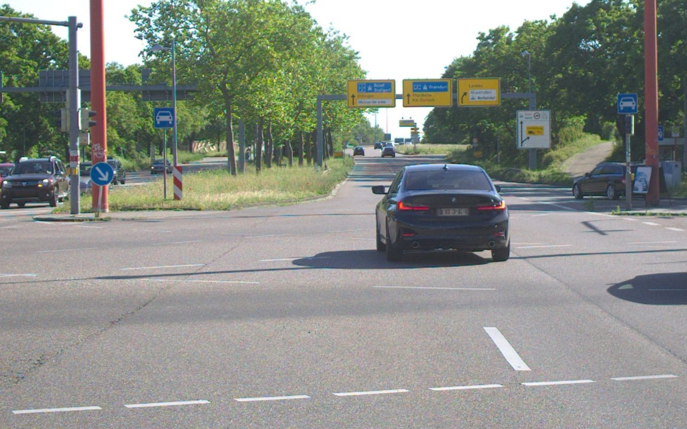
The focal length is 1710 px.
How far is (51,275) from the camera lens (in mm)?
22249

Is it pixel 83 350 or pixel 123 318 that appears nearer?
pixel 83 350

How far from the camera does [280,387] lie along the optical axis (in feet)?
38.8

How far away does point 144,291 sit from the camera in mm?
19610

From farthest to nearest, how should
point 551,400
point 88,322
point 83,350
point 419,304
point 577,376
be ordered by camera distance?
point 419,304 > point 88,322 > point 83,350 > point 577,376 > point 551,400

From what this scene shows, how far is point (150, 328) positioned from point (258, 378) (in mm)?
3574

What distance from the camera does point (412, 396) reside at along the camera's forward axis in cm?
1139

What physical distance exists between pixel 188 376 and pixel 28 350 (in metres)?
2.18

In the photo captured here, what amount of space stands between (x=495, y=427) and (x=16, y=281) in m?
12.4

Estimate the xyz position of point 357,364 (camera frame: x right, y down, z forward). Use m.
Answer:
(0.10, 1.13, 12.96)

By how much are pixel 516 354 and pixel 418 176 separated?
11936 mm

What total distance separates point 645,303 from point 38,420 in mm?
9304

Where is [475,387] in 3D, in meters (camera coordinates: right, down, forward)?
(0.92, 1.20, 11.91)

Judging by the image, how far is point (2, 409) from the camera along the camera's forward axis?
10.8 metres

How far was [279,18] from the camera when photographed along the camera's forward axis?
79.6 meters

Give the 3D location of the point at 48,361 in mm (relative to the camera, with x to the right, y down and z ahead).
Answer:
(-2267, 1122, 13181)

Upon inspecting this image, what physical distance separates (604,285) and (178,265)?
6.68 metres

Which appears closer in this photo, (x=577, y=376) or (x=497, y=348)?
(x=577, y=376)

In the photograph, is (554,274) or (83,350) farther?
(554,274)

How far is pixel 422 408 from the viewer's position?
1083 cm

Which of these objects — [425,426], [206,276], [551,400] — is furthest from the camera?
[206,276]

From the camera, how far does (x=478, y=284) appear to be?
20649mm

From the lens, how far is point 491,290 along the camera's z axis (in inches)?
784
